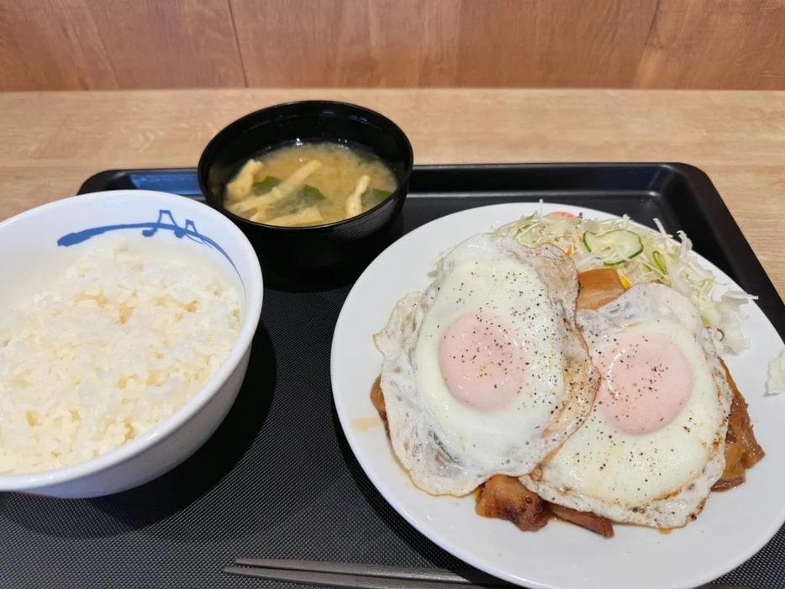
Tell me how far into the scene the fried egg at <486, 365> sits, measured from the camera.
11.4 in
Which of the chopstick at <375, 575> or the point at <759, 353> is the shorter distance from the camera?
the chopstick at <375, 575>
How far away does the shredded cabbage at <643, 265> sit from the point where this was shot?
14.2 in
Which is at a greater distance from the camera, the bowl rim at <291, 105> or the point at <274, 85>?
the point at <274, 85>
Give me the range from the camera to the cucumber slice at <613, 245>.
14.4 in
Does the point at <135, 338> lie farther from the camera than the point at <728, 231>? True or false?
false
